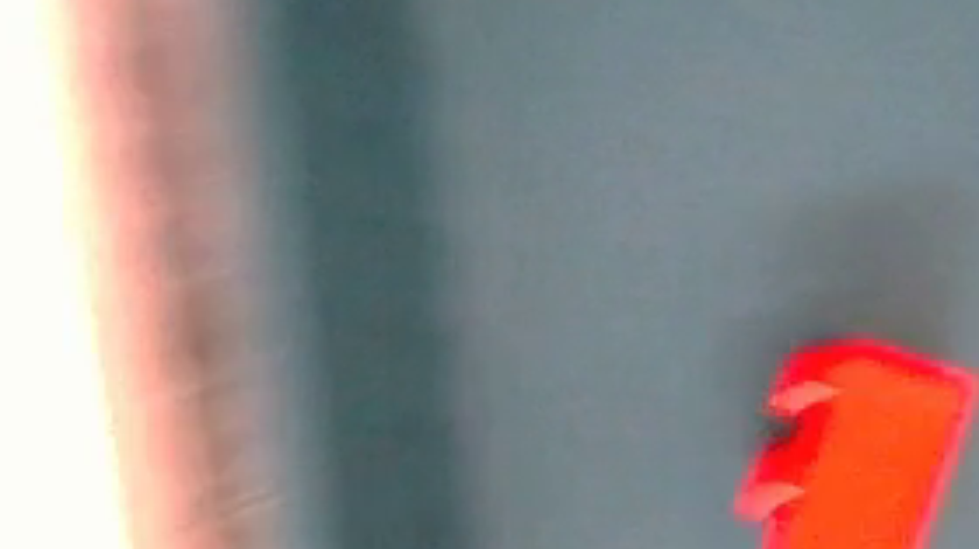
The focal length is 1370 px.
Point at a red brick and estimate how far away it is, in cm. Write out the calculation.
Pixel: (854, 508)
Edge pixels: (746, 476), (923, 541)
Span in the image = sqrt((923 - 746)^2 + (541 - 476)^2) = 189 px
Physical span ≈ 2.8 cm
Depth = focal length * physical span / span in the image = 1370 * 2.8 / 189 = 20.3 cm
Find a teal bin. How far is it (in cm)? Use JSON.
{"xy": [309, 445], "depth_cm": 18.0}
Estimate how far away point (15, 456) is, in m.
0.251
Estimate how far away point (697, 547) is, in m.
0.231
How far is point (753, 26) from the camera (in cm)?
22.4
